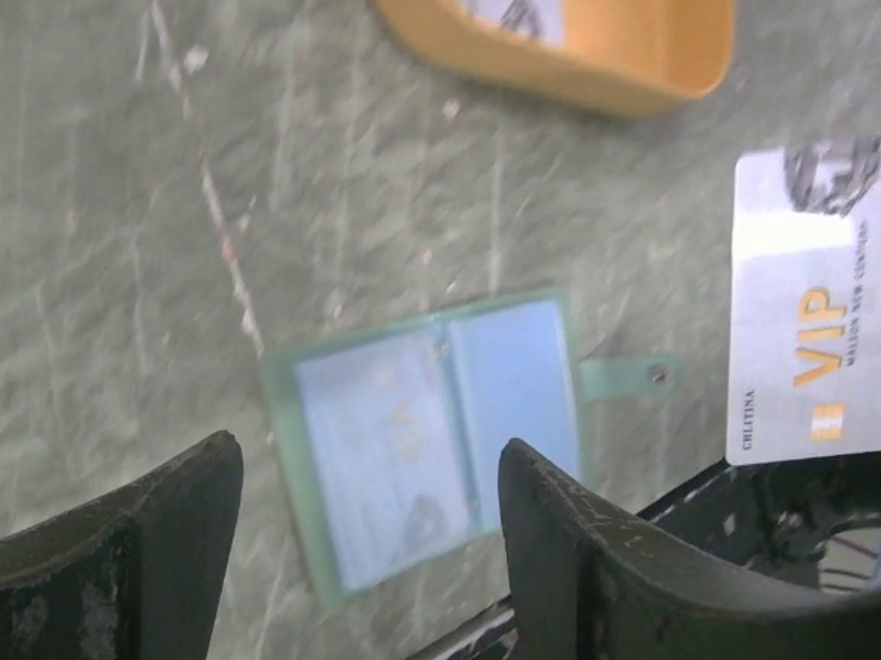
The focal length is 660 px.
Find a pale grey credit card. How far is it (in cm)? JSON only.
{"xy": [842, 204], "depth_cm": 16.0}
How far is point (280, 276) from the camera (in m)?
0.25
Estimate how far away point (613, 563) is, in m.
0.08
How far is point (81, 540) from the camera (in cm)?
8.3
